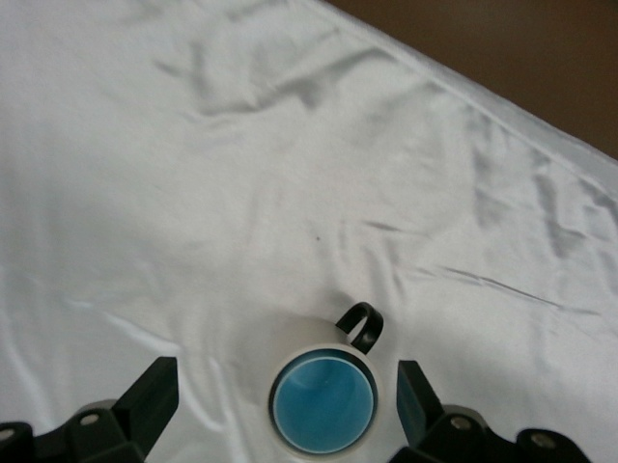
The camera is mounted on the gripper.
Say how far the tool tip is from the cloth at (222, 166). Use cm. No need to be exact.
roughly 23 cm
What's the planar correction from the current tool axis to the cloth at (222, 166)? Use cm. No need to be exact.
Left: 7 cm and up: 11 cm
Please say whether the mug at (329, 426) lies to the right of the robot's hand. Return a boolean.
True
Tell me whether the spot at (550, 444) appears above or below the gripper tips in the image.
Below
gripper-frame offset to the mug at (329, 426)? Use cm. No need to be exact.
Right: 2 cm, down: 11 cm and forward: 13 cm
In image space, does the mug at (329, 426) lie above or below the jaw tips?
Below
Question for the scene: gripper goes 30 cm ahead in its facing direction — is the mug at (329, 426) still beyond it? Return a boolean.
False
